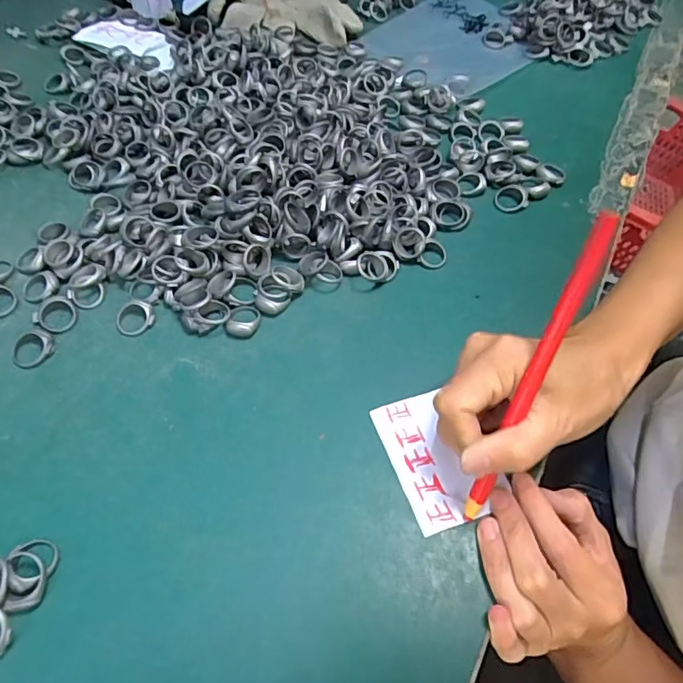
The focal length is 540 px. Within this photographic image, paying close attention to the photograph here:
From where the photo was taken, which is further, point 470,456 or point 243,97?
point 243,97

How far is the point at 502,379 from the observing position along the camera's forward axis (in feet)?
0.834

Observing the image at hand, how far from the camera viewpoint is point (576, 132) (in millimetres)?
466

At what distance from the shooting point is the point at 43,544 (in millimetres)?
268

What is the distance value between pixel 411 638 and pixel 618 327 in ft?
0.631

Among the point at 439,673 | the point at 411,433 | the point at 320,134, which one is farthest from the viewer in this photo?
the point at 320,134

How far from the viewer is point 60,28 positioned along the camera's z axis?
536 millimetres

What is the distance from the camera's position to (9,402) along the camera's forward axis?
31.2 cm

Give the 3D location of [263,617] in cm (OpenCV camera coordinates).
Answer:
(-3.6, 12.7, 25.6)

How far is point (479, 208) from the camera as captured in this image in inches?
16.04

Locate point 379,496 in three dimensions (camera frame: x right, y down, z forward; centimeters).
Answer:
(2.0, 8.1, 28.9)

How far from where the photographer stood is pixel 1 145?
1.408 ft

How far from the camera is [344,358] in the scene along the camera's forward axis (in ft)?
1.093

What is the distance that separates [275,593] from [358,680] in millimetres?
51

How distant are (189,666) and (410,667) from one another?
0.098 m

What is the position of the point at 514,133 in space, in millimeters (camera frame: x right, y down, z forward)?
(147, -177, 457)

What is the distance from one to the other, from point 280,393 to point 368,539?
0.306ft

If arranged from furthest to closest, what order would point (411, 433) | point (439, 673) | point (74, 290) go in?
1. point (74, 290)
2. point (411, 433)
3. point (439, 673)

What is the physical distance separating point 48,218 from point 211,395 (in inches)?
7.77

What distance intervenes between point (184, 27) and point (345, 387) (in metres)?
0.445

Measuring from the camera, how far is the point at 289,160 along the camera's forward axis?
41.3 cm

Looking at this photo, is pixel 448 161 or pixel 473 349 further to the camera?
pixel 448 161
